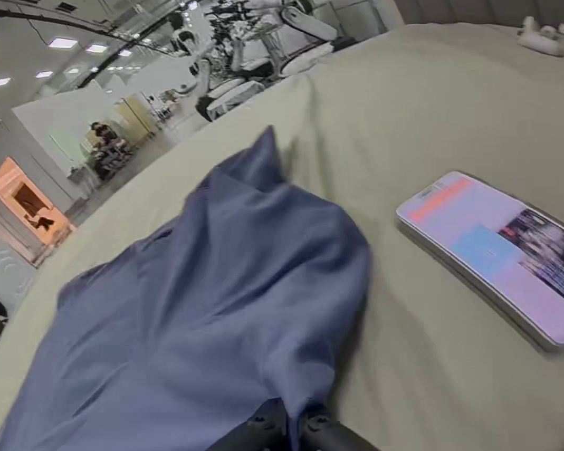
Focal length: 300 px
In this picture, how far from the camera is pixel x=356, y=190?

26.4 centimetres.

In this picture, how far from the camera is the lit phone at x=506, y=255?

13.8 centimetres.

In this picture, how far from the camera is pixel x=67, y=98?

630.7 centimetres.

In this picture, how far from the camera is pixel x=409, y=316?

15.1 centimetres.

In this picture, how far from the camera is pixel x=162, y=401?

14.6 centimetres.

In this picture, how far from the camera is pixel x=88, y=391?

21.9 centimetres.

